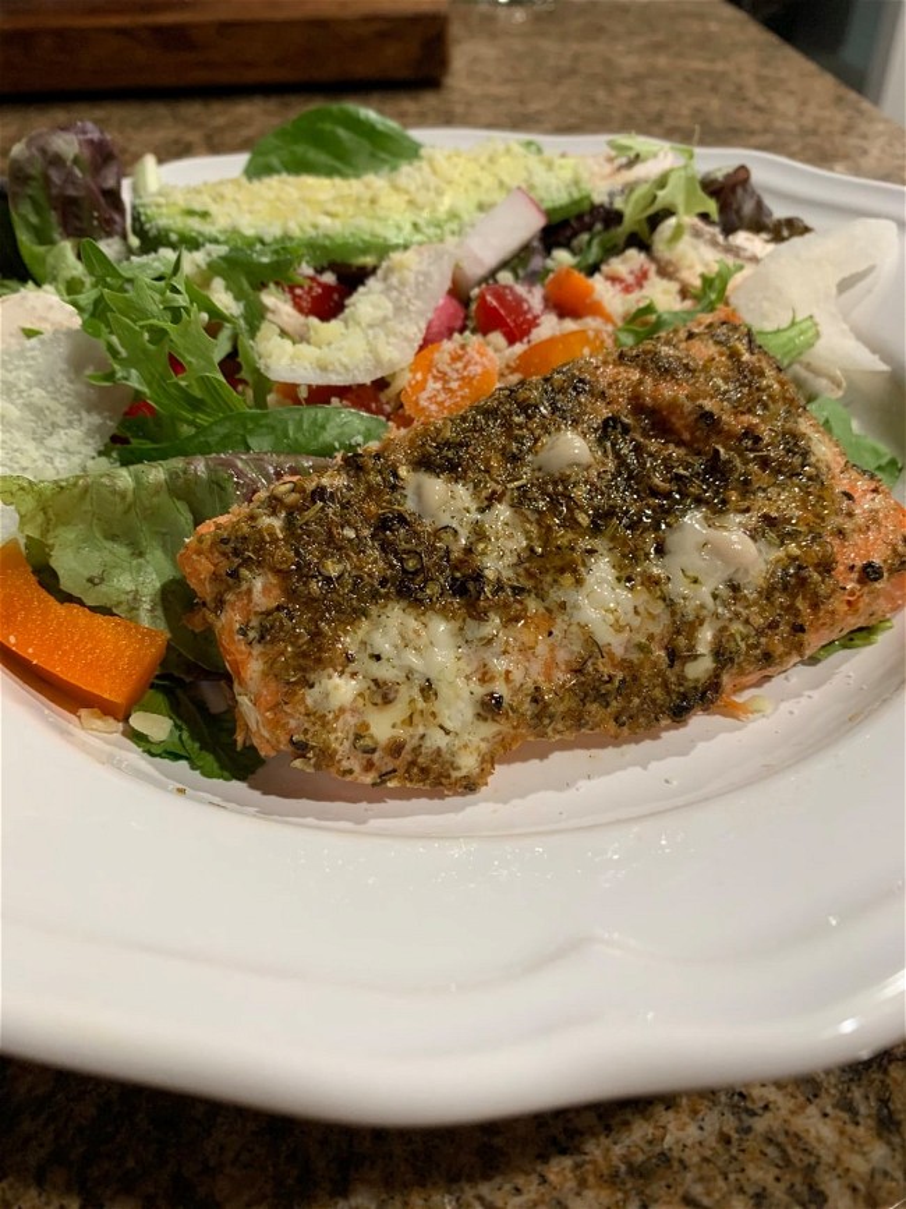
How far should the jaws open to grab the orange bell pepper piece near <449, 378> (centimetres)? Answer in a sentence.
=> In reality, the orange bell pepper piece near <449, 378> is 1.7 cm wide.
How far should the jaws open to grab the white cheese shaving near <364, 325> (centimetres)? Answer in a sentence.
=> In reality, the white cheese shaving near <364, 325> is 2.0 cm wide.
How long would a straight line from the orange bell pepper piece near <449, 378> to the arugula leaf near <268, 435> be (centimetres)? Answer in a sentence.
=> The distance of the orange bell pepper piece near <449, 378> from the arugula leaf near <268, 435> is about 4.8 cm.
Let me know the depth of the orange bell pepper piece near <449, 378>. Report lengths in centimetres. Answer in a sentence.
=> Looking through the camera, the orange bell pepper piece near <449, 378> is about 32.2 cm away.
